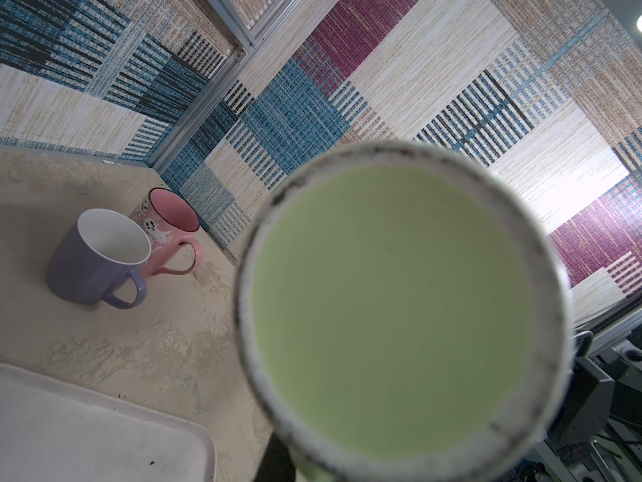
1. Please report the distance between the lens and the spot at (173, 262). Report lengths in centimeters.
52.2
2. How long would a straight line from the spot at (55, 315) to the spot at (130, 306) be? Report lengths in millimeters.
74
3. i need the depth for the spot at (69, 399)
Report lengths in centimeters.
27.2
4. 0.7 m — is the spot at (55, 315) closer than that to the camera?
Yes
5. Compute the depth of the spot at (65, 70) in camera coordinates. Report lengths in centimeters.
40.5
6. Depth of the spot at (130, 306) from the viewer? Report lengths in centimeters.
34.2
